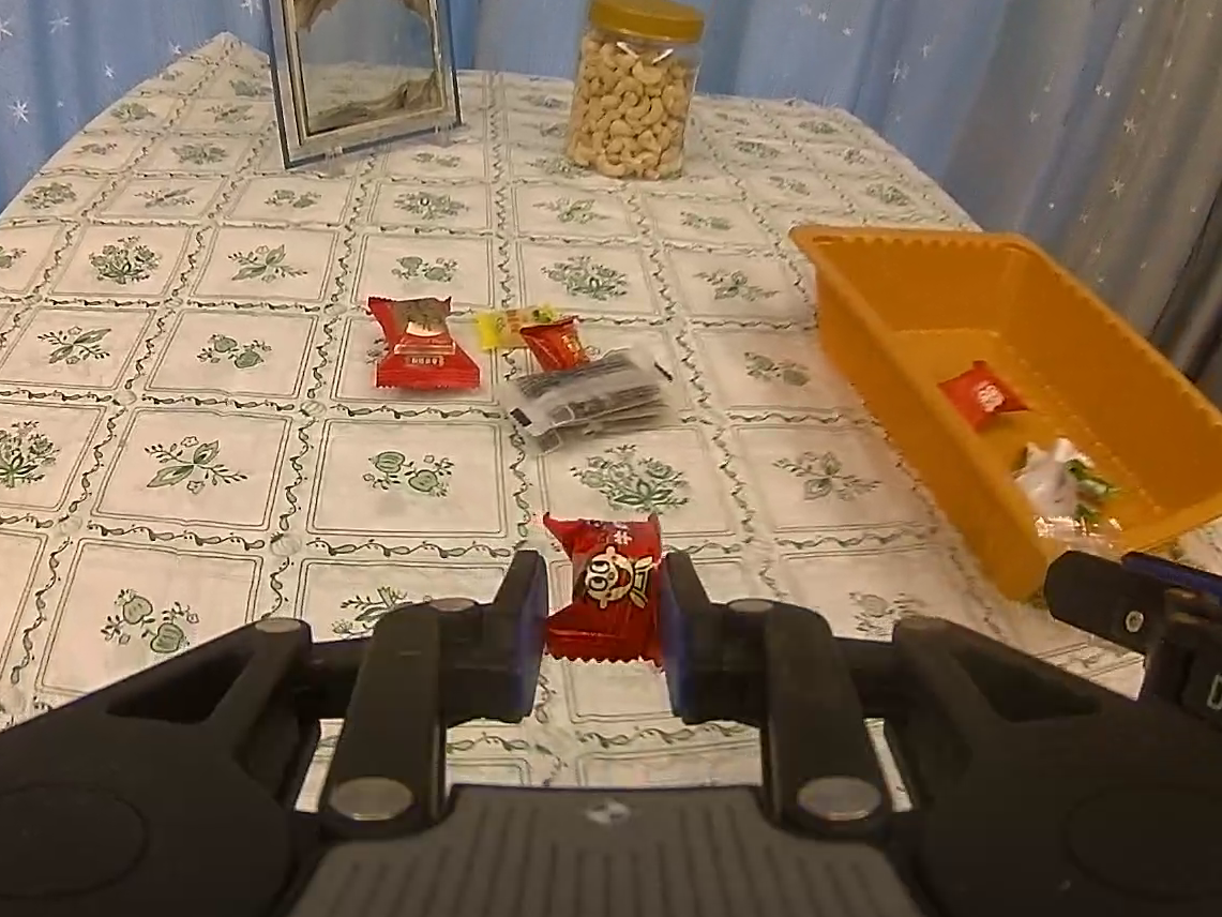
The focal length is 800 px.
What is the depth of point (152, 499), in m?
0.306
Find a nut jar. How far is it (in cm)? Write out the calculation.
Pixel: (635, 77)
Endpoints: (576, 76), (691, 95)
Size in pixels = √((691 − 576)² + (95 − 76)²) = 117 px
True size ≈ 9.3 cm
Depth = focal length × true size ÷ size in pixels = 800 × 9.3 ÷ 117 = 63.6 cm
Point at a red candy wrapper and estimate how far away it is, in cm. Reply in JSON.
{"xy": [975, 391], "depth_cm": 42.4}
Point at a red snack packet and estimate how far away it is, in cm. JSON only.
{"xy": [612, 614], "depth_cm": 13.6}
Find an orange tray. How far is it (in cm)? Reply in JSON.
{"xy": [908, 304], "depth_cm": 50.2}
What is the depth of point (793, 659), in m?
0.088
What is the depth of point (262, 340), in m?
0.406
